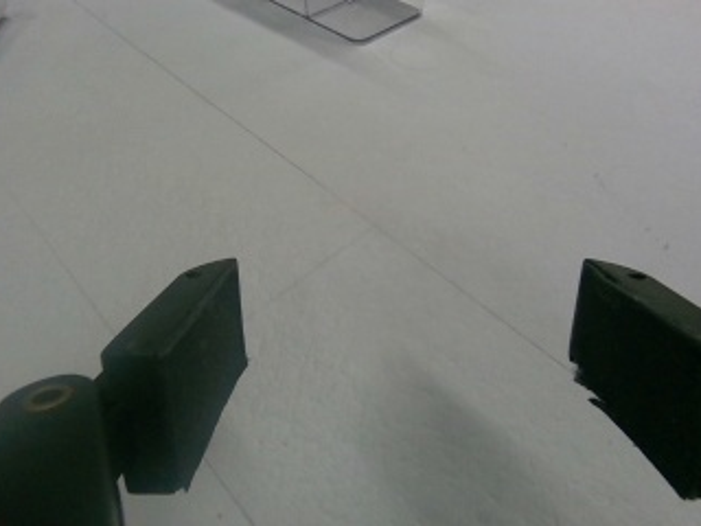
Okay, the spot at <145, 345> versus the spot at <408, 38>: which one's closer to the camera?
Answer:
The spot at <145, 345> is closest.
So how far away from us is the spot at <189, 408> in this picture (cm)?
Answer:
Estimated at 7.4 cm.
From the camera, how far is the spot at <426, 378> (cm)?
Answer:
I'd estimate 14.1 cm.
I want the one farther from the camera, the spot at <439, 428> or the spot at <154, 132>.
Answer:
The more distant is the spot at <154, 132>.
